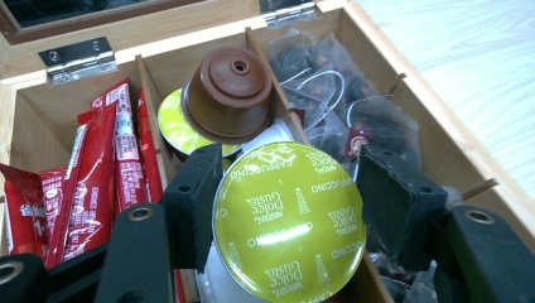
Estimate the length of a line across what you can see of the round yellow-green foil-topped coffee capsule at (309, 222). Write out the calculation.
Physical span ≈ 4.4 cm
Opposite edges: (213, 222), (362, 222)
Apparent span = 362 - 213 = 149 px
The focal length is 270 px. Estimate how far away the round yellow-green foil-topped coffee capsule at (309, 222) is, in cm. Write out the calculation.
Depth = focal length · physical span / apparent span = 270 · 4.4 / 149 = 8.0 cm
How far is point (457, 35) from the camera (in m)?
0.284
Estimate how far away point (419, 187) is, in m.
0.071
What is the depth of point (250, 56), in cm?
14.3
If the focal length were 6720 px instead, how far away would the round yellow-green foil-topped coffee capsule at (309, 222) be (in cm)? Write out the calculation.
Depth = focal length · physical span / apparent span = 6720 · 4.4 / 149 = 198.4 cm
